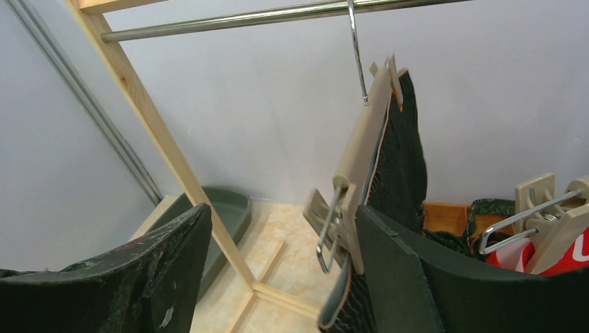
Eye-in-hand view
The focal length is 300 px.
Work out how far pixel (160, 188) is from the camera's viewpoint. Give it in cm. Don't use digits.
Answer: One hundred three centimetres
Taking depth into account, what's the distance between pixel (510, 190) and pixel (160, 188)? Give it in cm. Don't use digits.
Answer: One hundred centimetres
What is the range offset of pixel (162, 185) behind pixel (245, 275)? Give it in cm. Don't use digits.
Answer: Thirty-nine centimetres
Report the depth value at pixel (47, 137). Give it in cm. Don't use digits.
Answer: Seventy-four centimetres
